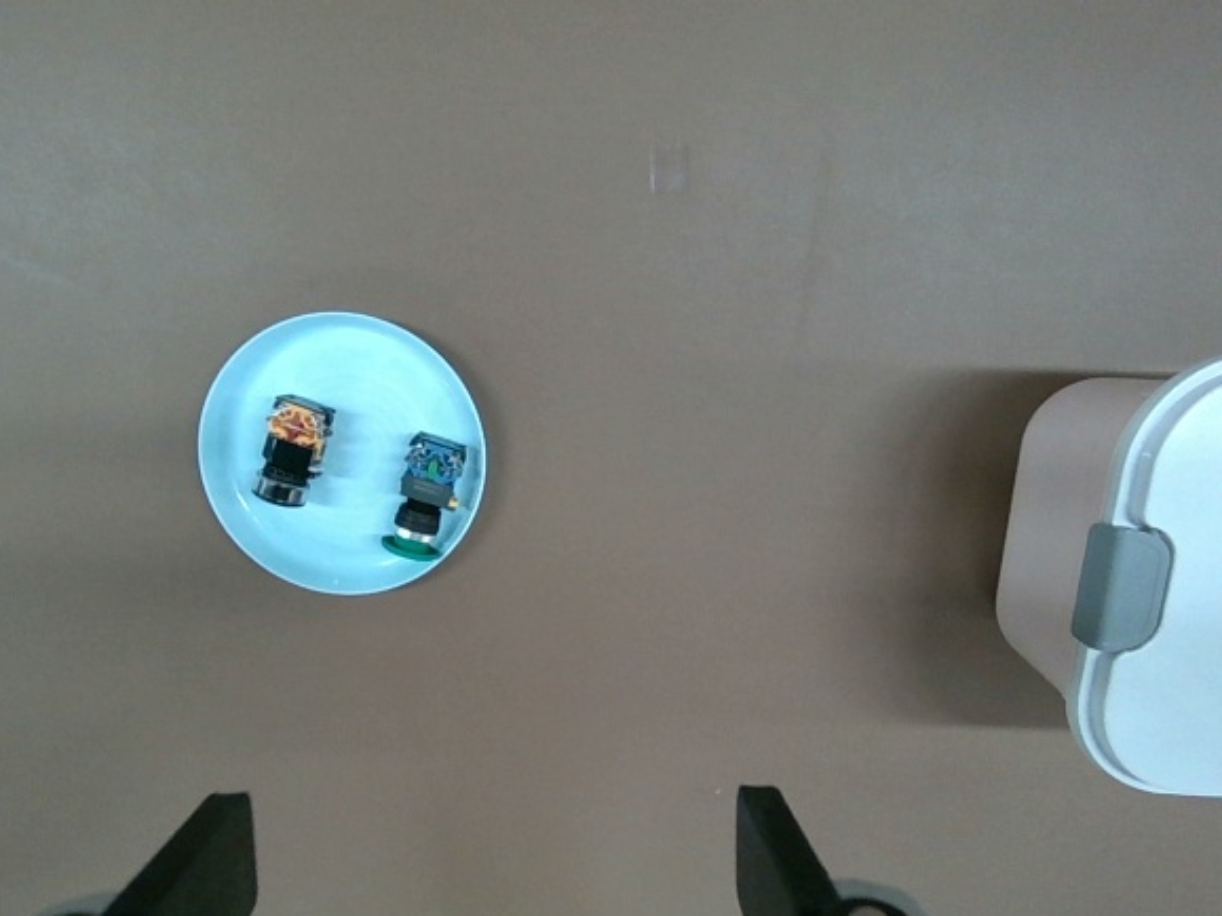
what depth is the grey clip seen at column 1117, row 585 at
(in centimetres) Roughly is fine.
41 cm
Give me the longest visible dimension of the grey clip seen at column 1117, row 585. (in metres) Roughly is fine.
0.06 m
